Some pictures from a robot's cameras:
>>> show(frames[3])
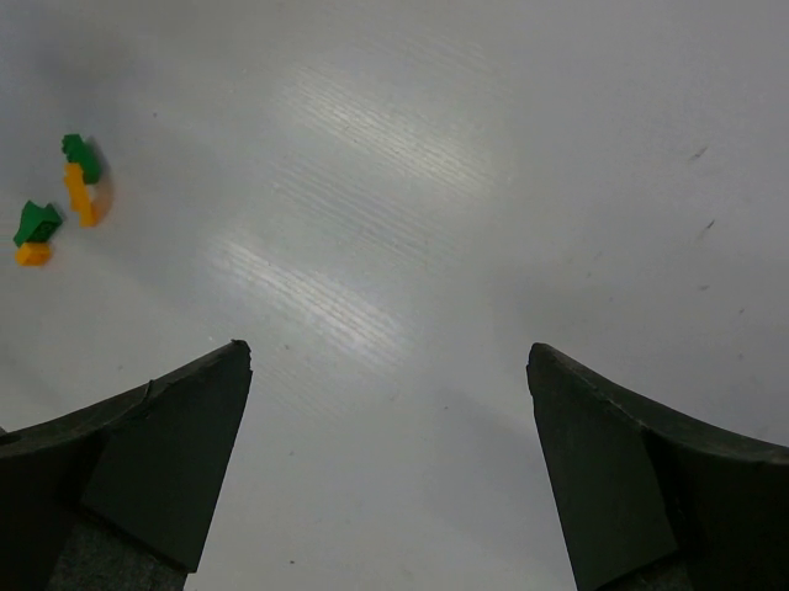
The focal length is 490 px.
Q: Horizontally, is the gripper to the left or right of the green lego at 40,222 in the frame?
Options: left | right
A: right
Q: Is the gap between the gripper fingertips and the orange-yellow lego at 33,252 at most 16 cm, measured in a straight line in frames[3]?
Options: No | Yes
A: No
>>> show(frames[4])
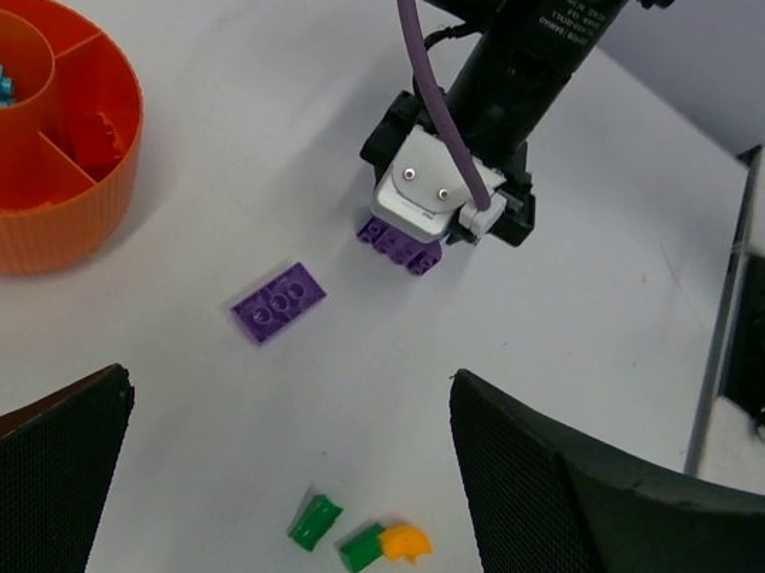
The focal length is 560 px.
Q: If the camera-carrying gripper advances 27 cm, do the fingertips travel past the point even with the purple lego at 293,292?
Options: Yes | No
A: Yes
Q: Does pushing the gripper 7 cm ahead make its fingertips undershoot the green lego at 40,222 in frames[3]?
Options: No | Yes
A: Yes
